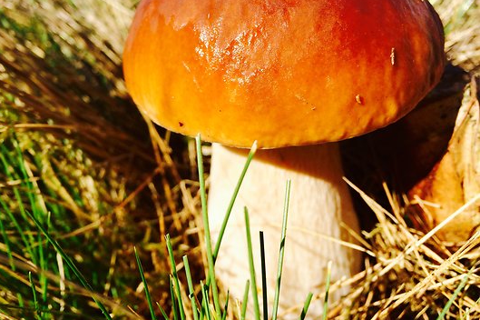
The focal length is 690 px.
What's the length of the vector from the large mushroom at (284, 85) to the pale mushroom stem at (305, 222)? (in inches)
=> 3in
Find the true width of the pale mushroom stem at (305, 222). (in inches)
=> 2in
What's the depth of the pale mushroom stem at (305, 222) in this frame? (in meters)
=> 0.28m
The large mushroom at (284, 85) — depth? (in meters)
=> 0.22m
